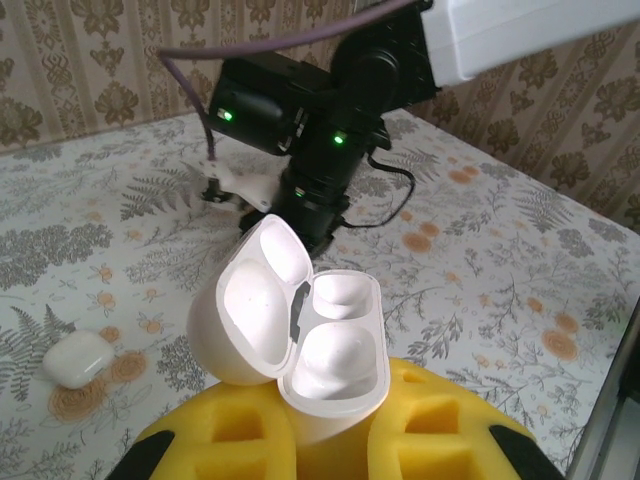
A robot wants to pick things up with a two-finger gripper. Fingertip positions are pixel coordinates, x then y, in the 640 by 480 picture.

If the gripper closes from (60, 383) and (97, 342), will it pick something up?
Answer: No

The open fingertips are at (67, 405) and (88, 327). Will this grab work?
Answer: Yes

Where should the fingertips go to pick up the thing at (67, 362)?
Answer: [[40, 403], [112, 327]]

